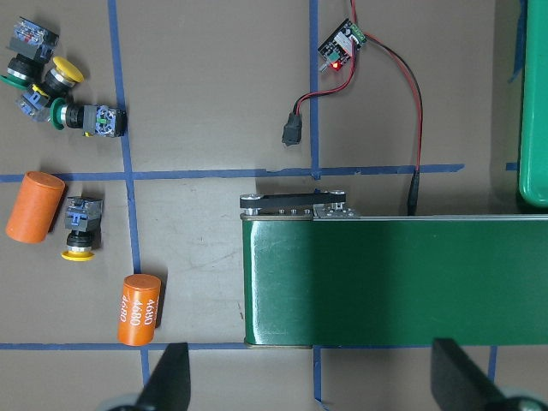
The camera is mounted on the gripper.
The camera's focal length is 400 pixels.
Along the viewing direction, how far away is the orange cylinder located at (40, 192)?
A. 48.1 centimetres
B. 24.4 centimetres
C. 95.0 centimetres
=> A
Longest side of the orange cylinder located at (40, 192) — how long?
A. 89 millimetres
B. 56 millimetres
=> A
